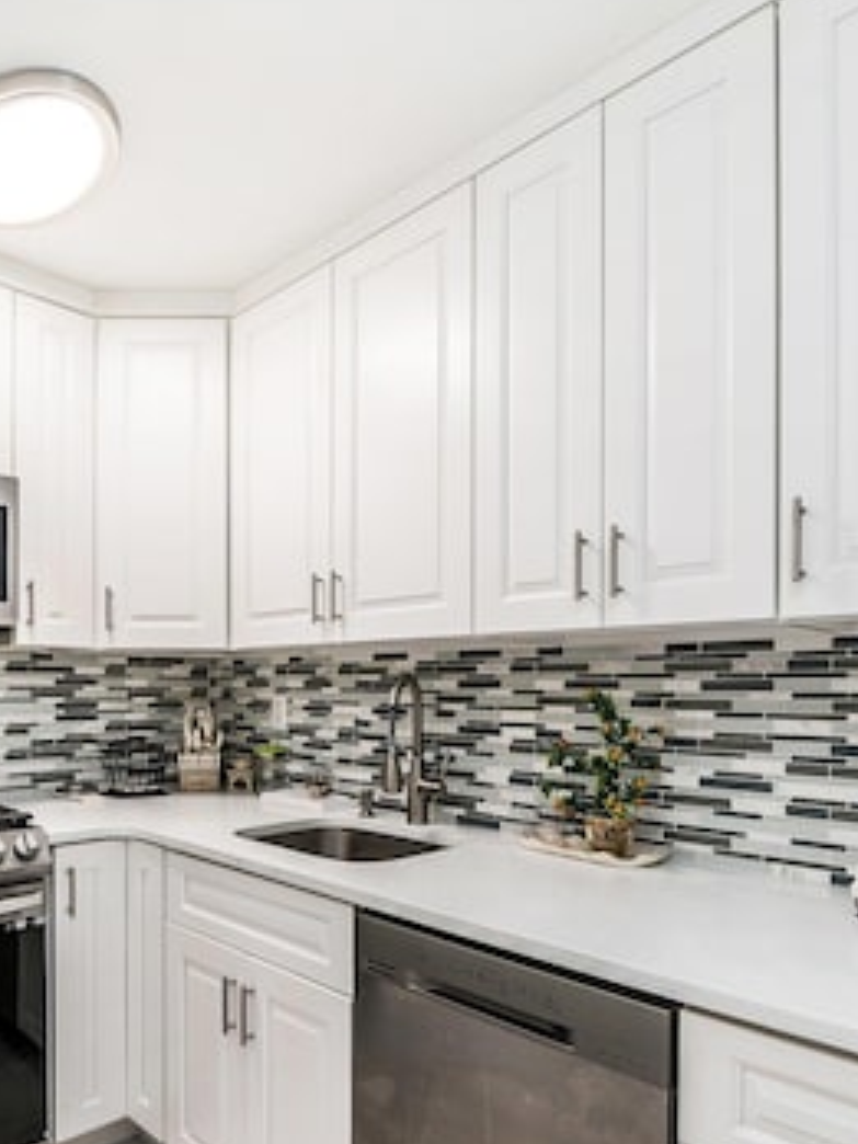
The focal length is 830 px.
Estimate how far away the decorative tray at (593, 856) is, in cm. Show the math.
Opposite edges: (517, 840), (670, 858)
Physical size ≈ 33.8 cm
Apparent size = √((670 - 517)² + (858 - 840)²) = 154 px
Distance from the camera = focal length × physical size / apparent size = 830 × 33.8 / 154 = 182.2 cm
